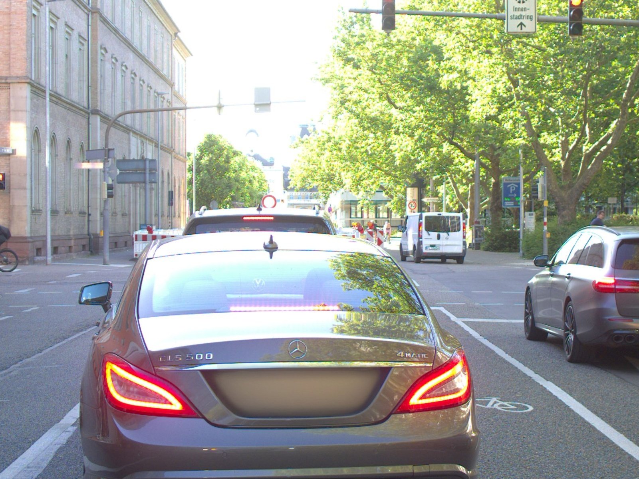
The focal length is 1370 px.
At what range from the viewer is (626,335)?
13630 mm

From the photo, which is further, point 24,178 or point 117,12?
point 117,12

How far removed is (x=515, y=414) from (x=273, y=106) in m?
37.7

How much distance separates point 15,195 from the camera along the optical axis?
146 feet

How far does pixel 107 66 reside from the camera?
5667 cm

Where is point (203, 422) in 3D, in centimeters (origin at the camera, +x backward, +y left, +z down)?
(-566, 48, 75)

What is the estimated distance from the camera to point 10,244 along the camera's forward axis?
40.9 m

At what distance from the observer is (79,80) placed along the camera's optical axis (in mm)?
52696

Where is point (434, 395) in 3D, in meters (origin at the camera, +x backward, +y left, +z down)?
(-5.81, -0.49, 0.66)

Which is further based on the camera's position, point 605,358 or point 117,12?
point 117,12

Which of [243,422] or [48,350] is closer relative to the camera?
[243,422]

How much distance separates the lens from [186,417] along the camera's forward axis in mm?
5594

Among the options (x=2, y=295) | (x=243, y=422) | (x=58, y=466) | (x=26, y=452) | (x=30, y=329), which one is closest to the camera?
(x=243, y=422)

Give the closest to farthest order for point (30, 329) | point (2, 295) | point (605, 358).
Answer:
point (605, 358) < point (30, 329) < point (2, 295)

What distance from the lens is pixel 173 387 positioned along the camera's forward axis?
5672 mm

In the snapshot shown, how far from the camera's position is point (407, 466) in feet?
18.5

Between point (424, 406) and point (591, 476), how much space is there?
280cm

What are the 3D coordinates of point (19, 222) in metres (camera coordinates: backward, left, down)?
(-41.18, 9.01, -0.51)

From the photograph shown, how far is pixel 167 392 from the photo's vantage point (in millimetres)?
5675

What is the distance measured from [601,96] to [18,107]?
24177mm

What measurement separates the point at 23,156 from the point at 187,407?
131ft

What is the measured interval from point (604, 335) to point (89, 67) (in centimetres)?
4262

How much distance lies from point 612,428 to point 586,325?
173 inches
